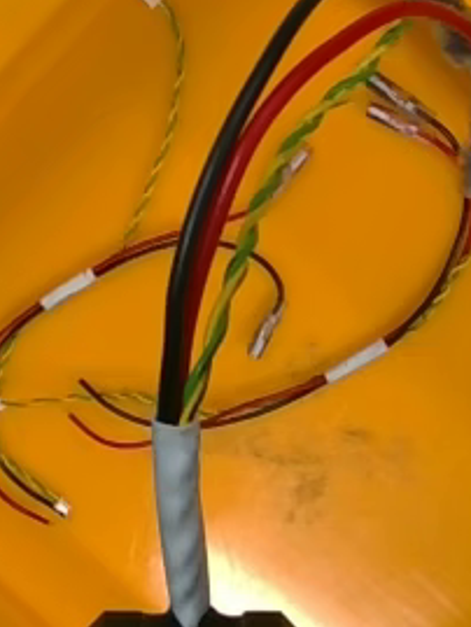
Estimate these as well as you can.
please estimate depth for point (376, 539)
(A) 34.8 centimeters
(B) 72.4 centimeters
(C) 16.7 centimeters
A
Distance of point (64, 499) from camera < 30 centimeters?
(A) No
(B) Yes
A
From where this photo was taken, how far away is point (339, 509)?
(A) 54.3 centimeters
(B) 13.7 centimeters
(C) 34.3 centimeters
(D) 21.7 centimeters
C
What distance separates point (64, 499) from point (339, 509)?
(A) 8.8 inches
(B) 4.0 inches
B
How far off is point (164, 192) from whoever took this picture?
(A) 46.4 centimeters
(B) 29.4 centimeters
B
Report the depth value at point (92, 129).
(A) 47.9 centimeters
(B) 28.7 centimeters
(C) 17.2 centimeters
B
